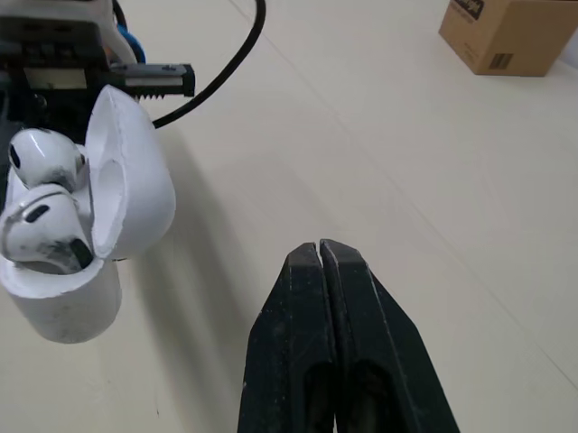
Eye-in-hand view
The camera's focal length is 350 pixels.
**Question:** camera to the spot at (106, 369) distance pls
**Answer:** 19.1 centimeters from the camera.

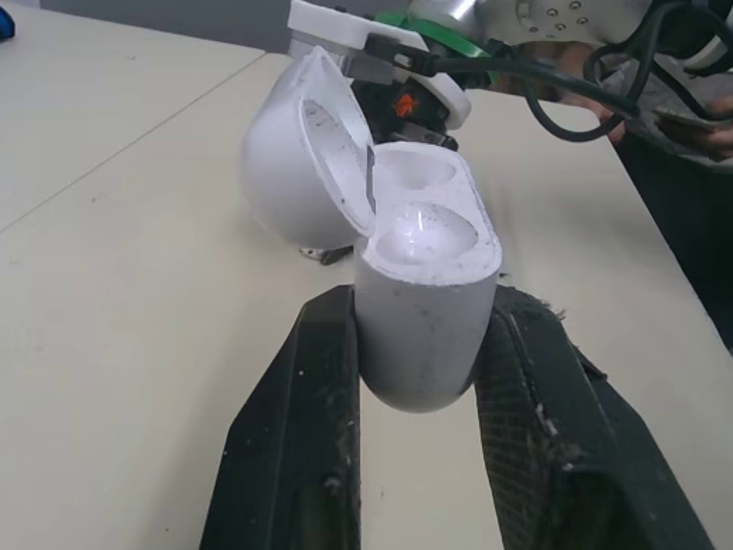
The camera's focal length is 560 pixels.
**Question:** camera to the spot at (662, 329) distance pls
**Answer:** 29.4 centimeters from the camera.

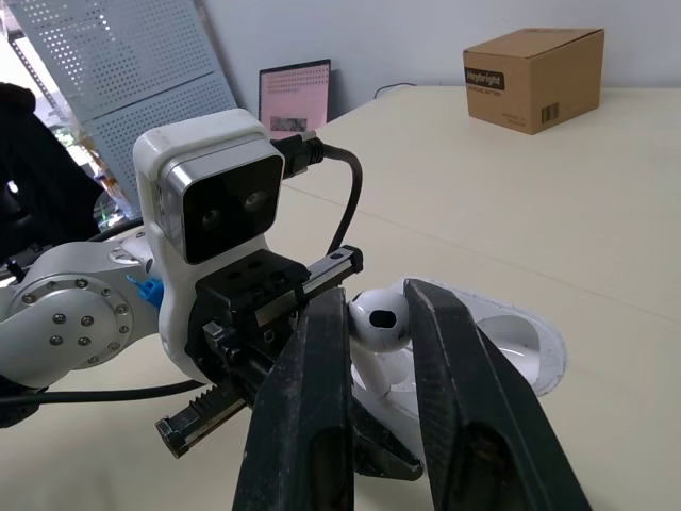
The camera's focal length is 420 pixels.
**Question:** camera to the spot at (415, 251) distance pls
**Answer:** 38.7 centimeters from the camera.

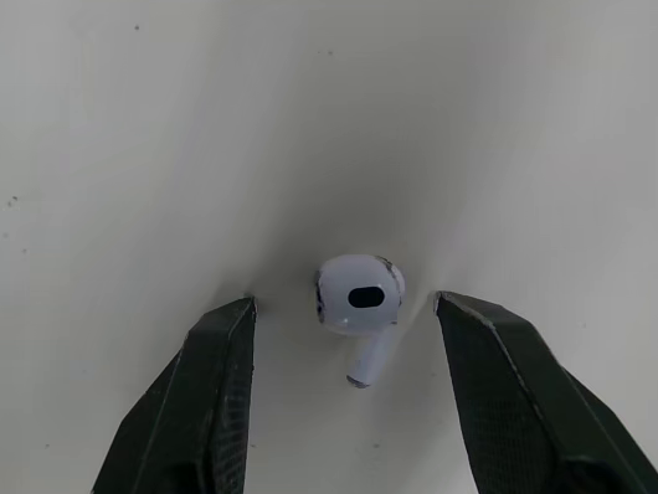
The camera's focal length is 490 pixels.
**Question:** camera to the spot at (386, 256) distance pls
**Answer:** 10.0 centimeters from the camera.

